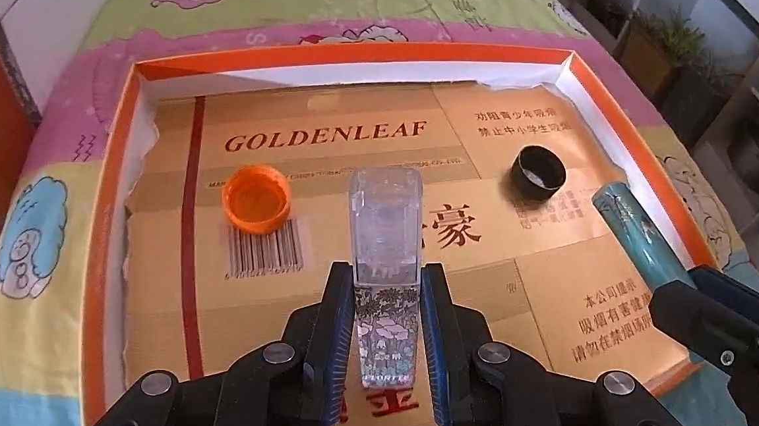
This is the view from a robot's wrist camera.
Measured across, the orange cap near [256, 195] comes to 0.031 m.
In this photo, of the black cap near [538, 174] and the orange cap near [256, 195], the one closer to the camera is the orange cap.
